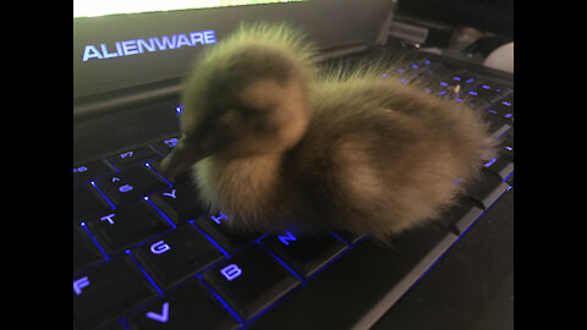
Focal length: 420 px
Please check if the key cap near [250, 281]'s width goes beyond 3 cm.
No.
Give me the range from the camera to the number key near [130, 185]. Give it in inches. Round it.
4 in.
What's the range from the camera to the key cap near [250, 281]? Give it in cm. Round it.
9 cm.
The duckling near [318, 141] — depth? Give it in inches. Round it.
4 in.
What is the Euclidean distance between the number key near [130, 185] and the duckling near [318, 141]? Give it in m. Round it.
0.05 m.
